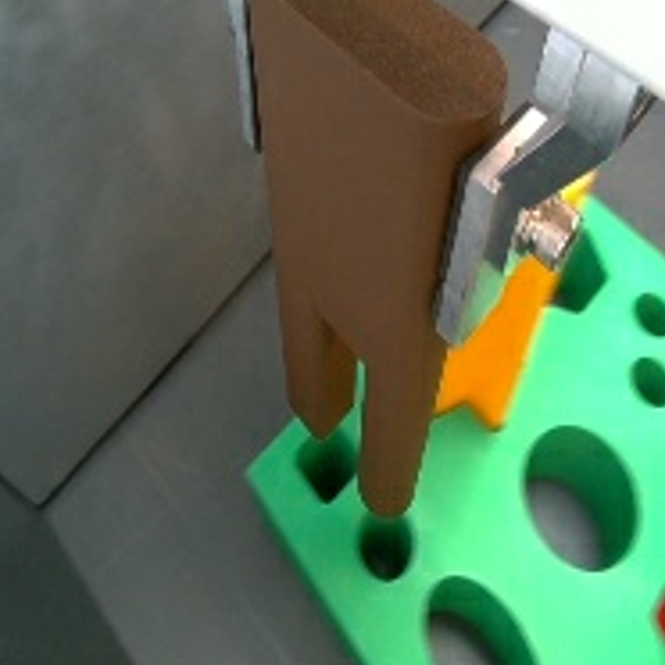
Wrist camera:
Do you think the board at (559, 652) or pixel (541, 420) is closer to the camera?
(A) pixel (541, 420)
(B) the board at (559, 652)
B

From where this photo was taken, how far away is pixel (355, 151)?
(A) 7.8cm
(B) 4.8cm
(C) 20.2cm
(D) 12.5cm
D

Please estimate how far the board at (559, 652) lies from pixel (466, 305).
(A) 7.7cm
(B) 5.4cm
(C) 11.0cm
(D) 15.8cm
D

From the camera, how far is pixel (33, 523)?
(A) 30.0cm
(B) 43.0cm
A

